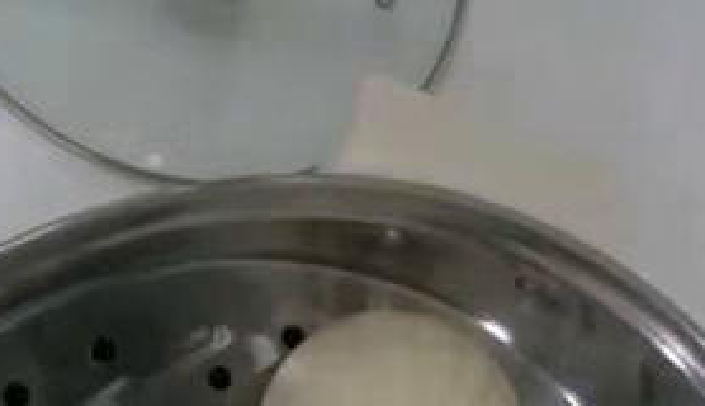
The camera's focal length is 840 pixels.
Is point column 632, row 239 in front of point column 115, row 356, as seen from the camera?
no
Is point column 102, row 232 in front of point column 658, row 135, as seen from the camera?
yes
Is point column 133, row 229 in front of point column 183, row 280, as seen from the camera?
yes
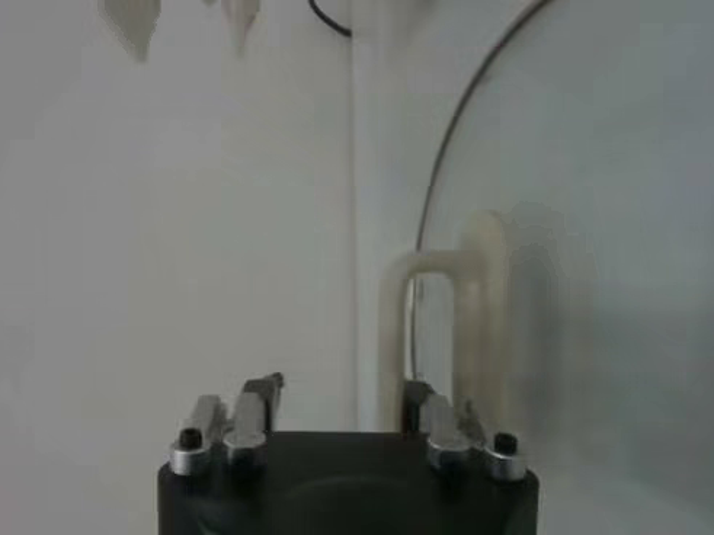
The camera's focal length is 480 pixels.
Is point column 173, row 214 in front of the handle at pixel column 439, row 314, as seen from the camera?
no
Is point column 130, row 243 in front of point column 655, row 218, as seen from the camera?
no
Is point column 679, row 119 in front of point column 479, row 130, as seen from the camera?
yes
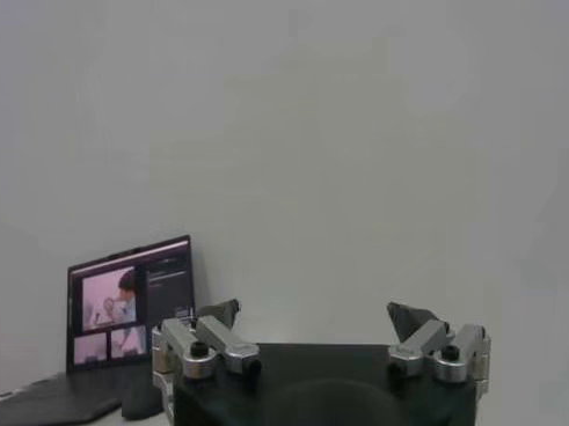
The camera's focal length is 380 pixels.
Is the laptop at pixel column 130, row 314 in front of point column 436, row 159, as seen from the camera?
no
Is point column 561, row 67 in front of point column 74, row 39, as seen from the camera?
yes
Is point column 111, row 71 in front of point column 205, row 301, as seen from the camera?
no
